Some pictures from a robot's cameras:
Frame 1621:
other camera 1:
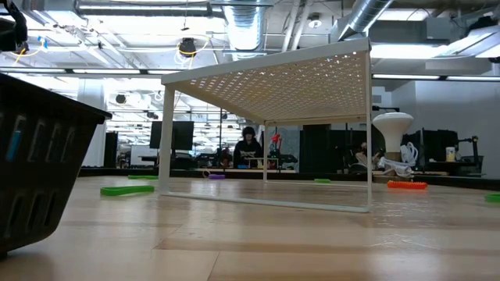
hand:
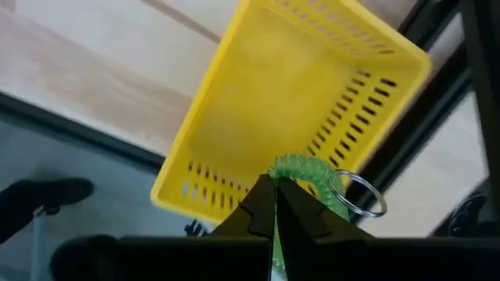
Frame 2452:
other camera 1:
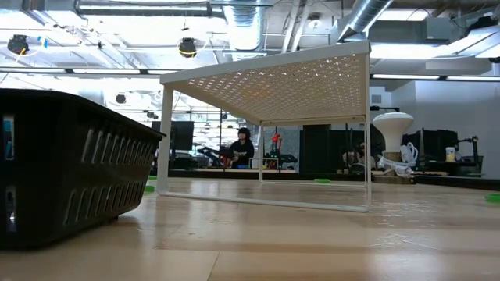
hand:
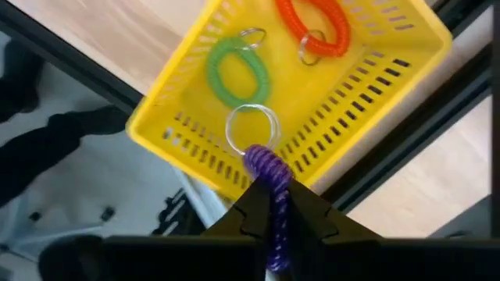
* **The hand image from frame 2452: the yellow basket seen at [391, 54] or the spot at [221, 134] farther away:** the spot at [221, 134]
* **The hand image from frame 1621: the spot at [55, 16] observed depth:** 0.151 m
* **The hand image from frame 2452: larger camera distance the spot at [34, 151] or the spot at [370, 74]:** the spot at [34, 151]
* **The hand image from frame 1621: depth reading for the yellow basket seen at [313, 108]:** 0.198 m
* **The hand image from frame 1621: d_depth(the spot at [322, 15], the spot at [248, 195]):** 0.058 m
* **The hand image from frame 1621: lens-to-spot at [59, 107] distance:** 0.173 m
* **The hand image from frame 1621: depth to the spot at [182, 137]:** 0.138 m
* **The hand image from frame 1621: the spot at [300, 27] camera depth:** 0.172 m
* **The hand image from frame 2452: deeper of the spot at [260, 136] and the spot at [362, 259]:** the spot at [260, 136]
